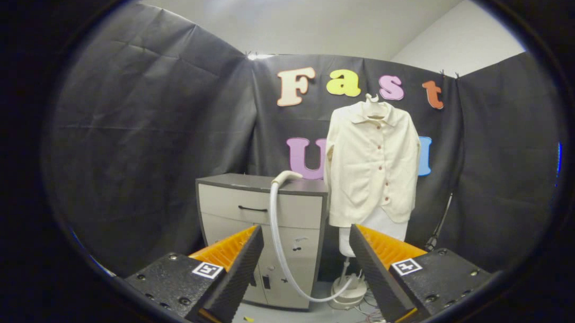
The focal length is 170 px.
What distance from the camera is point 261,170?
1.09 meters

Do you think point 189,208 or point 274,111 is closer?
point 189,208

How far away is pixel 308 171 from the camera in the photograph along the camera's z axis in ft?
3.52

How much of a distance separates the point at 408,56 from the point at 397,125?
1628 mm

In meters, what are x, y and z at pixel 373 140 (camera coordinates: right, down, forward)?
(0.359, -0.103, 0.656)

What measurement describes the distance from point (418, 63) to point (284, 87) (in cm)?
146.2

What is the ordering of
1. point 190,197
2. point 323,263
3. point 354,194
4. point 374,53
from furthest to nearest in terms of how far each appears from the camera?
point 374,53
point 323,263
point 190,197
point 354,194

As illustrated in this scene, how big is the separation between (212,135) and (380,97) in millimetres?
1068

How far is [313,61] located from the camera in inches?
40.84

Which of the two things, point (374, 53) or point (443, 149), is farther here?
point (374, 53)

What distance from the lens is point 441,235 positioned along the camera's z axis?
76.3 cm

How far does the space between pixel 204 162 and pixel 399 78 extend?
4.563ft

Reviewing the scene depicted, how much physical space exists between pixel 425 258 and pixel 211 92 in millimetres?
1050

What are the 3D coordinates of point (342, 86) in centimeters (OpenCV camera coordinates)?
(34.9, -56.6, 99.8)

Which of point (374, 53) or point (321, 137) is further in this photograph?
point (374, 53)

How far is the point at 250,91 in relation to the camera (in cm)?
107.2

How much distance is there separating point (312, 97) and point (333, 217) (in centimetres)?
83.5

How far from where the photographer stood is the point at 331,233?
936 mm

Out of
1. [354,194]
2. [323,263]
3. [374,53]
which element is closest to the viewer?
[354,194]

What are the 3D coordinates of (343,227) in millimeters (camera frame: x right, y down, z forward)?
(236, 333, 678)

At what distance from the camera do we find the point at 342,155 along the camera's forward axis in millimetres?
677

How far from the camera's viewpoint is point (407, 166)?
1.977 feet

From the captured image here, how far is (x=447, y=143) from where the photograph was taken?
79.8cm
